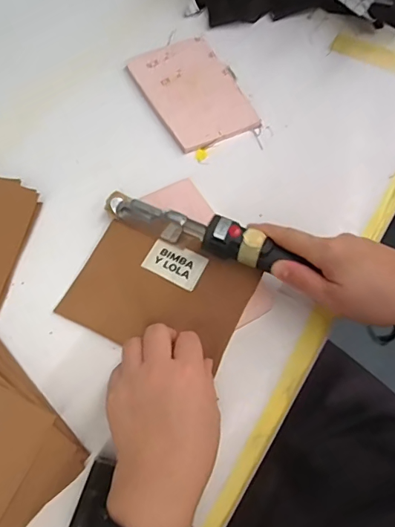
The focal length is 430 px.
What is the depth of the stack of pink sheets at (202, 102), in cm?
54.9
